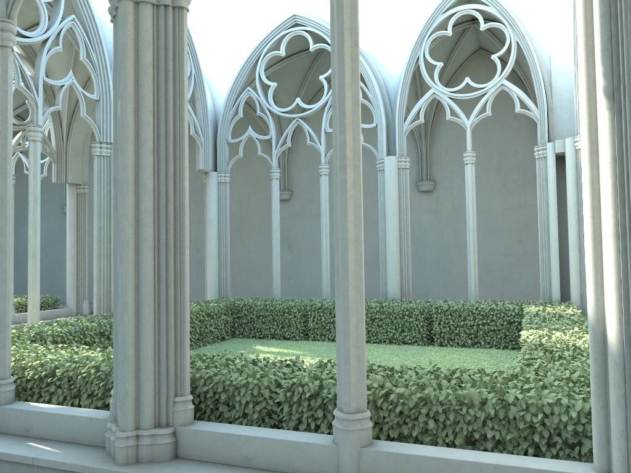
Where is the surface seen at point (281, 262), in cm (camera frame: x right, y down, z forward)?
(-112, 83, 1782)

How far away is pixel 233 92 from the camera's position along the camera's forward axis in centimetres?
1380

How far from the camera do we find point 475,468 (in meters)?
3.31

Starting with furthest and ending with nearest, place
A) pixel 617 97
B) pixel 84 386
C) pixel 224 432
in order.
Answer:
pixel 84 386 > pixel 224 432 > pixel 617 97

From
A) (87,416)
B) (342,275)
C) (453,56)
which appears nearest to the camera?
(342,275)

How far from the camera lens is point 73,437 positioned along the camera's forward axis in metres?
4.47

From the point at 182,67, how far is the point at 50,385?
3.25 m

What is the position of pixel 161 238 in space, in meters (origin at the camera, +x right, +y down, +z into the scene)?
(-1.17, 0.01, 4.17)

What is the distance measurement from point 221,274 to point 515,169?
8.58 m

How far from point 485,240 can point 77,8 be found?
11.5 meters

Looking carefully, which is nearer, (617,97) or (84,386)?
(617,97)

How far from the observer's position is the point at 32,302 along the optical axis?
8.69 metres

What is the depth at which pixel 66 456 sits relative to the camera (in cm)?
416

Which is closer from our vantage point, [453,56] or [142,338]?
[142,338]

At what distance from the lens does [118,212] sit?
166 inches

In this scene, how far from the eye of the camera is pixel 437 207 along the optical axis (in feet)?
52.6

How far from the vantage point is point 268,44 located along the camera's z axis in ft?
44.2

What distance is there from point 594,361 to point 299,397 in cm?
215

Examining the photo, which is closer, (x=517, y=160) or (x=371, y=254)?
(x=517, y=160)

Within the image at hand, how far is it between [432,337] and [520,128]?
7303mm

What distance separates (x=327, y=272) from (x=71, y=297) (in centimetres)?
754

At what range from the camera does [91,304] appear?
20567 mm

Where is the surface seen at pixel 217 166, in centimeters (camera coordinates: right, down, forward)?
(-247, -177, 1381)
